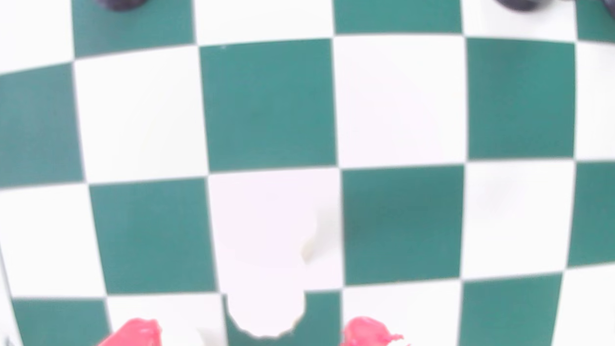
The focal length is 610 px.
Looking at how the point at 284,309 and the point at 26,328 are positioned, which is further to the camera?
the point at 26,328

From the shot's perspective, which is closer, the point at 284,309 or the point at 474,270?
the point at 284,309

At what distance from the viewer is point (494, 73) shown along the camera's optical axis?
0.165 m

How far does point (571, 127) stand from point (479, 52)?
0.126ft

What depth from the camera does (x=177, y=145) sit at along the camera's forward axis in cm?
16.8

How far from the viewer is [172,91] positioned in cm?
16.4

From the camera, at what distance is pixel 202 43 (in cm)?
16.0

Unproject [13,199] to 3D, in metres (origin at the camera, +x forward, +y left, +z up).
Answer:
(0.170, 0.092, -0.007)

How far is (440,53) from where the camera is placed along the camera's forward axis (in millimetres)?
163

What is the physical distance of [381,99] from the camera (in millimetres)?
166

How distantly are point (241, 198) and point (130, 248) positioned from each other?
0.124 ft

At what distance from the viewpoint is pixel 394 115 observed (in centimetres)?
16.7

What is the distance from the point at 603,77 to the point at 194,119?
0.125 meters

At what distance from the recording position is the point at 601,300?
0.608ft

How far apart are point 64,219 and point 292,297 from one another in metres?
0.084

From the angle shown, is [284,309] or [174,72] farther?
[174,72]

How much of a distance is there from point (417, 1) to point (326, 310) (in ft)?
0.316

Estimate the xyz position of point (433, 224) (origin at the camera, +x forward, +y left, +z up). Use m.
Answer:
(0.176, -0.038, -0.015)

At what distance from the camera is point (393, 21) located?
16.0 cm

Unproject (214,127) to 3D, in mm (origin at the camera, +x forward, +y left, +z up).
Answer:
(167, 26, 13)

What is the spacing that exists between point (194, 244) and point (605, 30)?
144 mm
